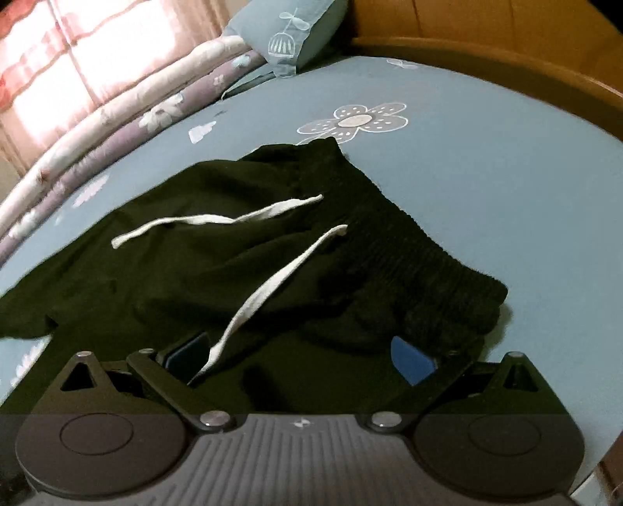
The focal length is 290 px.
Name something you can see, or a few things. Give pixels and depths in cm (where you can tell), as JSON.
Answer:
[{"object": "blue pillow", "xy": [288, 35], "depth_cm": 61.4}, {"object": "bright curtained window", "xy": [78, 51]}, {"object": "shorts", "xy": [272, 241], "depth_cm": 19.9}]

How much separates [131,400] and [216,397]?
0.368 ft

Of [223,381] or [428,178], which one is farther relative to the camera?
[428,178]

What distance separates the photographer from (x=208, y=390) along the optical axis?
164 mm

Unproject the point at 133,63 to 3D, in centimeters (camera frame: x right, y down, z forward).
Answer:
(-128.7, -154.6, 149.7)

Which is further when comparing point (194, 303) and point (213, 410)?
point (194, 303)

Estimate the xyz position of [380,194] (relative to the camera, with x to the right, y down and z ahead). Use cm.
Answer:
(6.2, -5.9, 22.3)

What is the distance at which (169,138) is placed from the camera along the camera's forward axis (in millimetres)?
640

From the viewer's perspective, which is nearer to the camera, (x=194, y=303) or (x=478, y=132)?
(x=194, y=303)

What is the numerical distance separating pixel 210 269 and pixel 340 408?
12.8 centimetres

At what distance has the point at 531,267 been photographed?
150 mm

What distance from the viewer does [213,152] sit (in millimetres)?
439

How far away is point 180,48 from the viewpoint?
1.586 m

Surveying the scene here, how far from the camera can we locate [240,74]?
2.481ft

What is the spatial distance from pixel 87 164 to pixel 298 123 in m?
0.786

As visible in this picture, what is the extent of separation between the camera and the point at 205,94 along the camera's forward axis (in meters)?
0.755

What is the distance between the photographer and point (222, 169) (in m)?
0.291

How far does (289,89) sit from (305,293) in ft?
1.985
